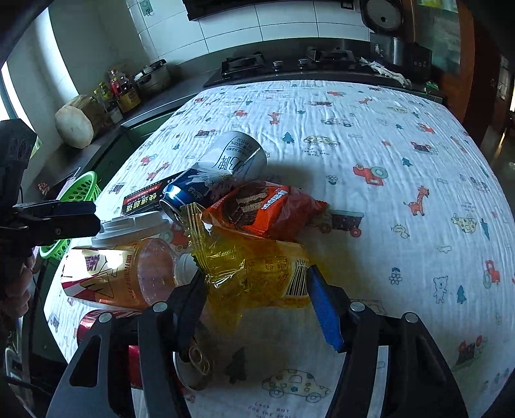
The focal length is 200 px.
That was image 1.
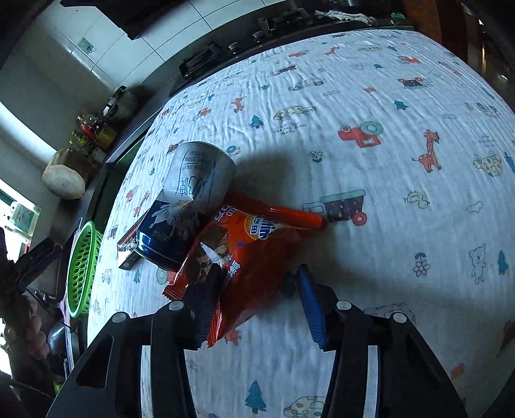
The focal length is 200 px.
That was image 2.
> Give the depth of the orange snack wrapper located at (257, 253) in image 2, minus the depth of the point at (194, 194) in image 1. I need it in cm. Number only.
-4.6
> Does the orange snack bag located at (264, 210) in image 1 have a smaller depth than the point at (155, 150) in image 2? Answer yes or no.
yes
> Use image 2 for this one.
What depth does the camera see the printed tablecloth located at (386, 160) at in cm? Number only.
13.4
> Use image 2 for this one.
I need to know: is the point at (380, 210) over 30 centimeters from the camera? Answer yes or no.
no
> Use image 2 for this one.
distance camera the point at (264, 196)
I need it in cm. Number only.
17.6
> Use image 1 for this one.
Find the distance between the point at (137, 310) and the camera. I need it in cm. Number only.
11.9
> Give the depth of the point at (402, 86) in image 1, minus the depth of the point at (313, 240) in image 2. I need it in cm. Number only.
35.9
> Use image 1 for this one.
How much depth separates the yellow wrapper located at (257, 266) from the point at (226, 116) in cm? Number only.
27.2
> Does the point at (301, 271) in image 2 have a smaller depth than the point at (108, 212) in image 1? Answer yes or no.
yes
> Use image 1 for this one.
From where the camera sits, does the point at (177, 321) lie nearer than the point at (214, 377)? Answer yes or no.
yes
